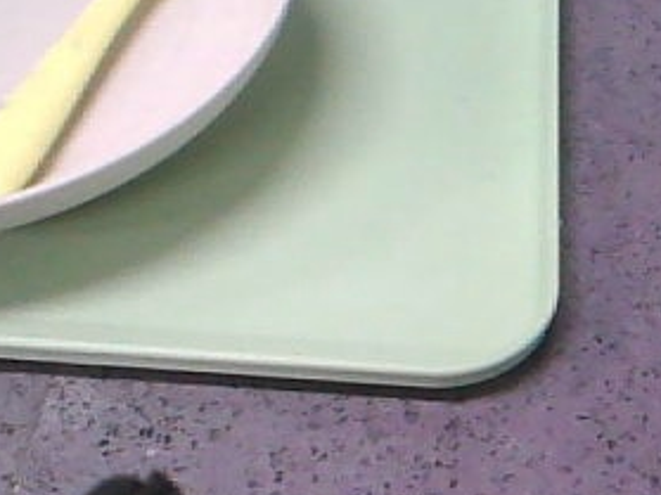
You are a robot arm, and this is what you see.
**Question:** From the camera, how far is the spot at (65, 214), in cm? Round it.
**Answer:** 36 centimetres

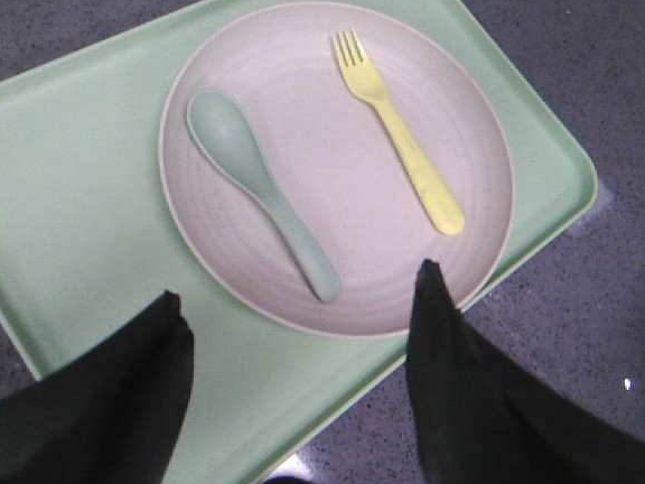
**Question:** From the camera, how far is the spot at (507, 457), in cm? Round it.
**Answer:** 8 centimetres

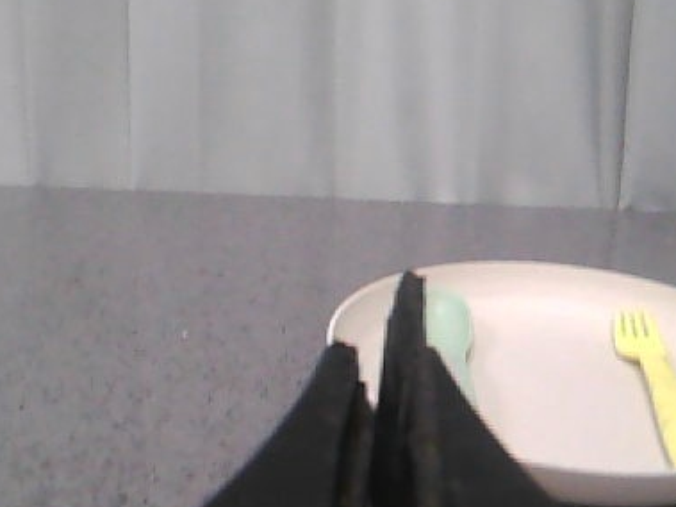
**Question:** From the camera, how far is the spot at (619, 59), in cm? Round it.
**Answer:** 75 centimetres

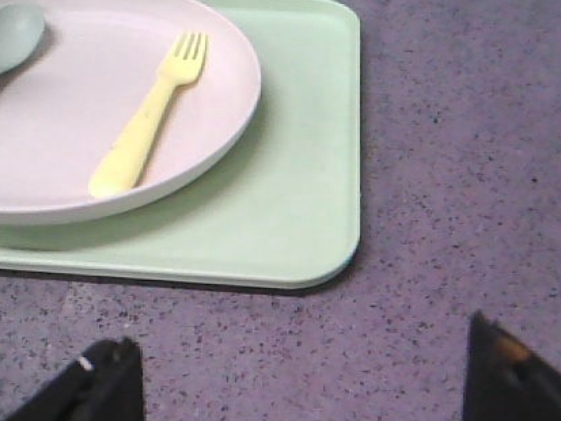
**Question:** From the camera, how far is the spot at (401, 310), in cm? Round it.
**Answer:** 30 centimetres

